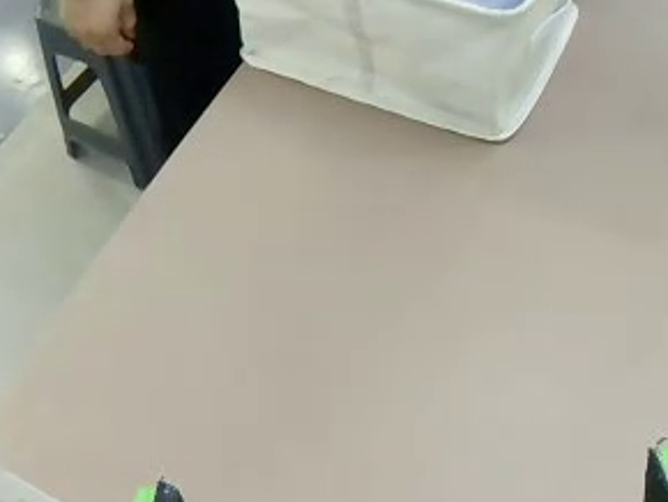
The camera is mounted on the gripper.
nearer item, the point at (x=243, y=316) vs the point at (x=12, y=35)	the point at (x=243, y=316)
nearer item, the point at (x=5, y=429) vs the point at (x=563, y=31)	the point at (x=5, y=429)
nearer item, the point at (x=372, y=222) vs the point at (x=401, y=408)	the point at (x=401, y=408)
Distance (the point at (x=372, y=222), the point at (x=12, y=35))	77.2in
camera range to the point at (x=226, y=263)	25.9in
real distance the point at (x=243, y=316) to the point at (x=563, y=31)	16.2in
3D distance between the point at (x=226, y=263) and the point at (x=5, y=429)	8.5in
